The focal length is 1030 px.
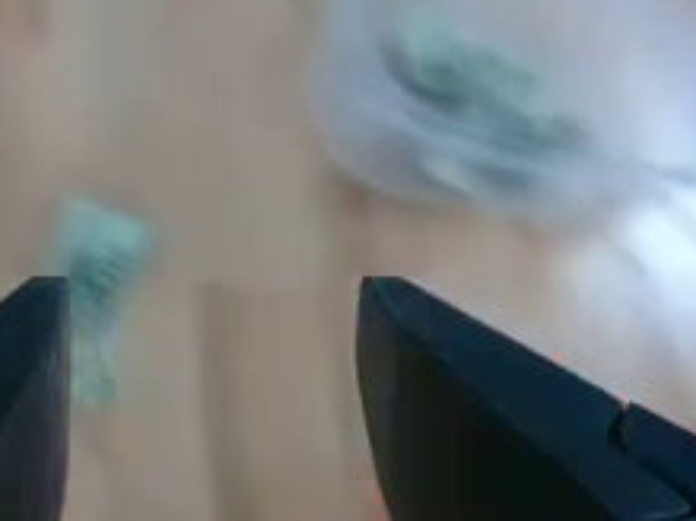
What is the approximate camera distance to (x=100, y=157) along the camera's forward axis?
0.306 m

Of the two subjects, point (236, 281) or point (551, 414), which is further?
point (236, 281)

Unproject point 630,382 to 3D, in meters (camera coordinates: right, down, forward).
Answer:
(0.089, 0.039, 0.366)

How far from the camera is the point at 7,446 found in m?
0.069

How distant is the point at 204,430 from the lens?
0.282 metres

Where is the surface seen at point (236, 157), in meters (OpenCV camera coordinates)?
(-0.036, -0.033, 0.332)

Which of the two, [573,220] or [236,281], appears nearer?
[236,281]

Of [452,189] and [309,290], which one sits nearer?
[309,290]

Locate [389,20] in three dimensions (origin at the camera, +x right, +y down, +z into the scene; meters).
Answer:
(0.015, -0.092, 0.399)

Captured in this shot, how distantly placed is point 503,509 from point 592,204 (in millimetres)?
329

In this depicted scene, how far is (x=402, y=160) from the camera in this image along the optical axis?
36.4 cm

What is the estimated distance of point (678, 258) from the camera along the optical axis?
409mm

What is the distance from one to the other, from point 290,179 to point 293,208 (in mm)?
11

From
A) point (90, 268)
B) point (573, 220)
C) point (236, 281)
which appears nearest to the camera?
point (90, 268)

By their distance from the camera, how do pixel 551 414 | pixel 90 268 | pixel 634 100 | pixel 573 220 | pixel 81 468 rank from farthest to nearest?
pixel 634 100
pixel 573 220
pixel 90 268
pixel 81 468
pixel 551 414

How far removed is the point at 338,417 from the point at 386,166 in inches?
3.74

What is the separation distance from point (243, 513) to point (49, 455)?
0.645ft

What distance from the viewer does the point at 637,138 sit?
43.4 cm

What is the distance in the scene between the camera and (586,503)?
0.073 m

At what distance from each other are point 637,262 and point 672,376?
1.70 inches

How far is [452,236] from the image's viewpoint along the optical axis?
0.361 m

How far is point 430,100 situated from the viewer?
0.382m

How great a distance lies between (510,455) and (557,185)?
0.300 metres
